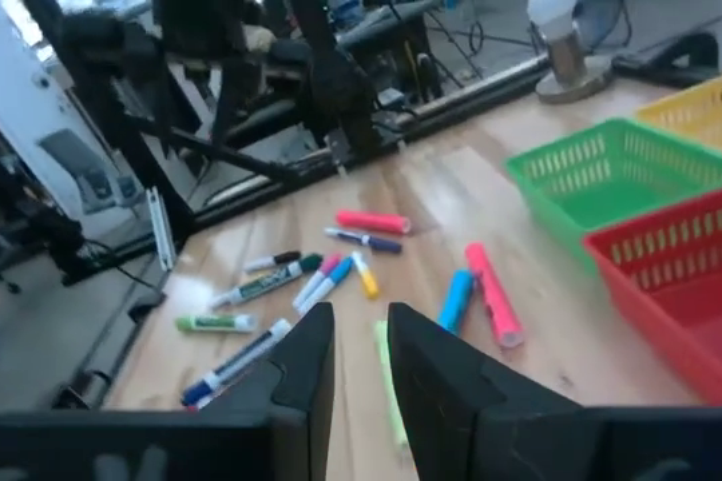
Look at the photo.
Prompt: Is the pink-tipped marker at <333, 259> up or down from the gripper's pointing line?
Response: down

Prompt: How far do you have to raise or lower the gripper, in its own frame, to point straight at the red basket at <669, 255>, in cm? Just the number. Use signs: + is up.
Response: -5

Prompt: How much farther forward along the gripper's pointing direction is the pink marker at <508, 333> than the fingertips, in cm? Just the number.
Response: 17

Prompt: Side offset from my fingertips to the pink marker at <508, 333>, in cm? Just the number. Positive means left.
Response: -12

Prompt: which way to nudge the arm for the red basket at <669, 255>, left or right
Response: right

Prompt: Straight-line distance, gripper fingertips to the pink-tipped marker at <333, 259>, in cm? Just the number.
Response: 39

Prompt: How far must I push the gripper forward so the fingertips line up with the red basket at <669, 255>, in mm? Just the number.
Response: 169

